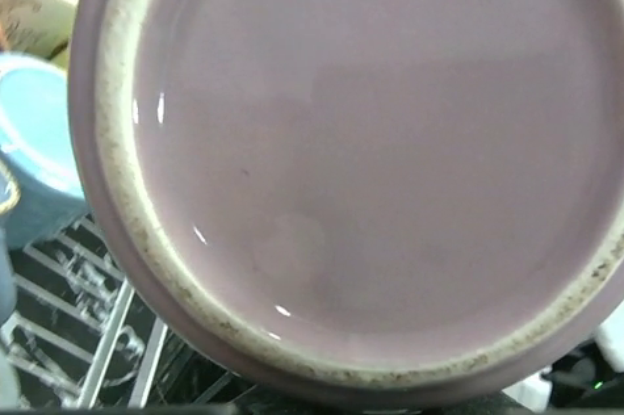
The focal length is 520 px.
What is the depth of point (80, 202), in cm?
30.7
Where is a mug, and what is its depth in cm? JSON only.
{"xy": [3, 193], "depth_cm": 25.4}
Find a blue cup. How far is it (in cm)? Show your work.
Pixel: (24, 124)
Opposite edges: (13, 53), (45, 239)
Span in pixels = √((45 - 13)² + (239 - 53)²) = 189 px
True span ≈ 11.3 cm
Depth = focal length × true span / span in pixels = 520 × 11.3 / 189 = 31.1 cm
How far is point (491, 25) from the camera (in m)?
0.069
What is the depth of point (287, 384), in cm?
7.6
